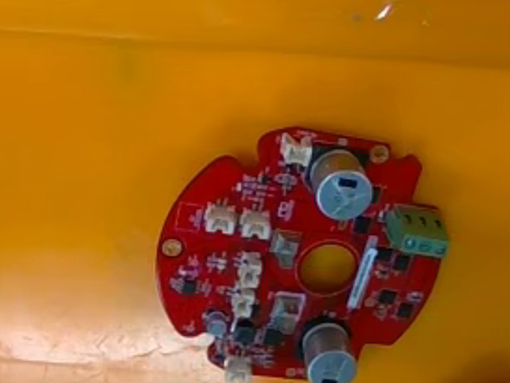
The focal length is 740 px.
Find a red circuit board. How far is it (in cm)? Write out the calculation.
Pixel: (197, 277)
Endpoints: (157, 281), (386, 234)
Size in pixels = √((386 − 157)² + (281 − 234)²) = 234 px
Physical size ≈ 7.4 cm
Distance from the camera = focal length × physical size ÷ size in pixels = 740 × 7.4 ÷ 234 = 23.4 cm
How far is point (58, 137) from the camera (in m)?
0.232
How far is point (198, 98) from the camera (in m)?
0.226
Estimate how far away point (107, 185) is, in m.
0.237
